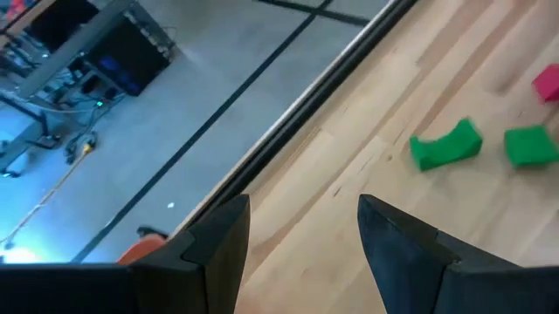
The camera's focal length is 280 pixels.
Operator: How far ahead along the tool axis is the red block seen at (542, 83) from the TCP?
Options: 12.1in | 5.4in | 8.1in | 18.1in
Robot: 8.1in
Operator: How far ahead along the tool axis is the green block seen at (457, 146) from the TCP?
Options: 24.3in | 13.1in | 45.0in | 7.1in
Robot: 7.1in
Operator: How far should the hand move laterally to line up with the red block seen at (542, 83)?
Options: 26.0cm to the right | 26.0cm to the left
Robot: 26.0cm to the right
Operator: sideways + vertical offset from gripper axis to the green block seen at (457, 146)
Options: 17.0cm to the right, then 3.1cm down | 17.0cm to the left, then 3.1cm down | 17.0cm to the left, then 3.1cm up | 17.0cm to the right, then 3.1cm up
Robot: 17.0cm to the right, then 3.1cm down
